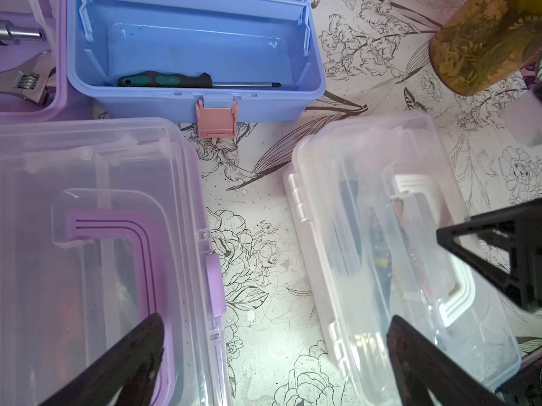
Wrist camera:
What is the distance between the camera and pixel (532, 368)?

34.7 centimetres

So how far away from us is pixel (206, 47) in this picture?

32.9 centimetres

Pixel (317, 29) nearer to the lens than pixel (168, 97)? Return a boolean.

false

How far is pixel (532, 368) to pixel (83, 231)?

60.7 centimetres

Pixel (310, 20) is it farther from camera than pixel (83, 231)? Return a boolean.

true

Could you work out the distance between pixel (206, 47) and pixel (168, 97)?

14.7 centimetres

